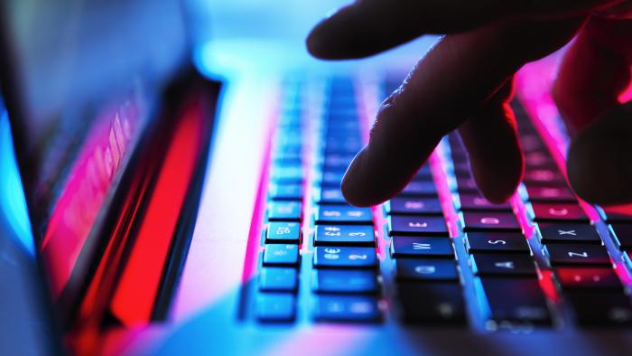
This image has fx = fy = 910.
The keyboard key at (578, 255) and the number key at (344, 235) sit about 5.6 centimeters from each other.
The distance from the spot at (172, 256) to the spot at (237, 151) is 6.0 centimeters.
Of the spot at (237, 151) and the number key at (344, 235), the one nearer the lens is the number key at (344, 235).
The distance from the spot at (563, 252) to the spot at (409, 14) is 7.3 centimeters.
The distance from the camera to the keyboard key at (578, 255) is 21.4 centimeters.
